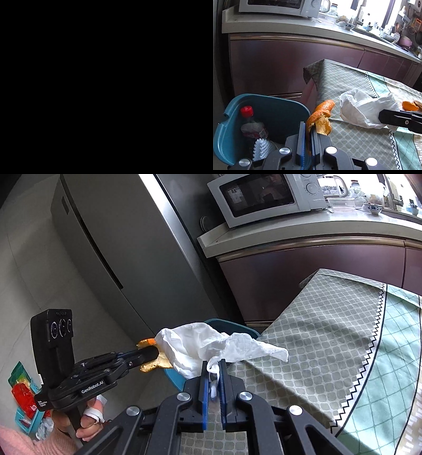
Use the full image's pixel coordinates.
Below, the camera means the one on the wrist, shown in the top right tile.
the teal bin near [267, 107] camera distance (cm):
31
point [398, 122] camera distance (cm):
14
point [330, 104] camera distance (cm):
14
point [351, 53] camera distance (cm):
71
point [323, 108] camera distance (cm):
12
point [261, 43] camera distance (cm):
46
